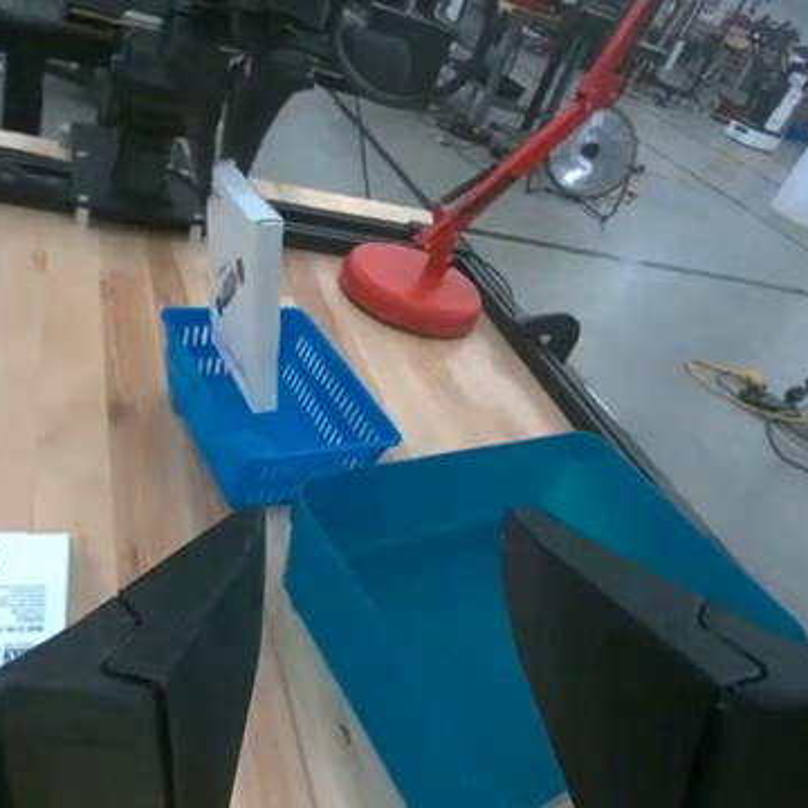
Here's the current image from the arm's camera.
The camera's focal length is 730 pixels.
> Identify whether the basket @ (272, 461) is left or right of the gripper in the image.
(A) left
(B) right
(A) left
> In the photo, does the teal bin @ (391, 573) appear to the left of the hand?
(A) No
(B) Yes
(A) No
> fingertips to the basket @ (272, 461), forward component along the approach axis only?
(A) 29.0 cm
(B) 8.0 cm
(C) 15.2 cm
(A) 29.0 cm
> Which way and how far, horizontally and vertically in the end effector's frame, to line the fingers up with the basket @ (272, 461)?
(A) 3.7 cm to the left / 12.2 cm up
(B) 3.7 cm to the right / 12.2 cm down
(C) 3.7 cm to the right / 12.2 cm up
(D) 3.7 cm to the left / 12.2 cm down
(D) 3.7 cm to the left / 12.2 cm down
